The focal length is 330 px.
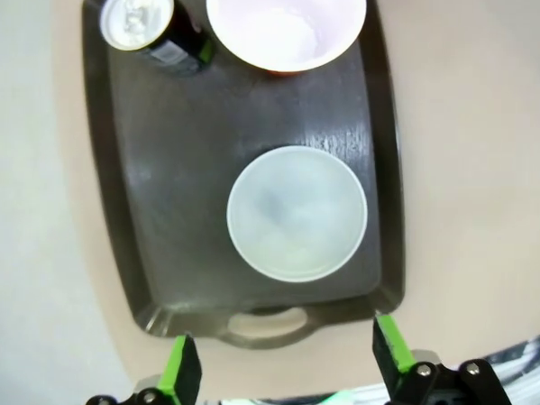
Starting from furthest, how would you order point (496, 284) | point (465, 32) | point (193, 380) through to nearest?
point (496, 284) → point (465, 32) → point (193, 380)

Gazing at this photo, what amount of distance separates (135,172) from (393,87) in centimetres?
26.8

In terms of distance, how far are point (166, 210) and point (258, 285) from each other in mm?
122

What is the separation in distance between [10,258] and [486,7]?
70.0 cm

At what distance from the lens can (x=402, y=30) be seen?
0.285 meters

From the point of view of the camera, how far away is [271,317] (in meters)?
0.345

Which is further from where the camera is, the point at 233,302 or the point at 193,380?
the point at 233,302

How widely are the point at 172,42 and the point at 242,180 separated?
139mm

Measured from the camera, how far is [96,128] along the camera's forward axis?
0.935 feet

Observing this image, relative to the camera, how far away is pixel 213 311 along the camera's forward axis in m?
0.341

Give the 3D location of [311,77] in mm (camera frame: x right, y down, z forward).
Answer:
(39, -117, 290)

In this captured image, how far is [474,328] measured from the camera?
0.383 m

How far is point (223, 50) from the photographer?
0.929ft

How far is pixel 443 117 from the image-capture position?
12.15 inches

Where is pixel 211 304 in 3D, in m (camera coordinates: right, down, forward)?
(-0.063, 0.110, 0.339)

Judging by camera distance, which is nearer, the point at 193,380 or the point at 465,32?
the point at 193,380

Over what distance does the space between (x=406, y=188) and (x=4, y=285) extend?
0.563 m

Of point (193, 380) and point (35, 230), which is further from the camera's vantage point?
point (35, 230)

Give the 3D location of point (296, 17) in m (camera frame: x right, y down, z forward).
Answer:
(0.025, -0.174, 0.275)

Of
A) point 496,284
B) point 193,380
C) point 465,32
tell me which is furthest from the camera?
point 496,284

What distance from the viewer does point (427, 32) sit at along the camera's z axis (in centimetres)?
28.6

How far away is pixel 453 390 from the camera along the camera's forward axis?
0.259ft

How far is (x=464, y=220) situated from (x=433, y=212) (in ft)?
0.165
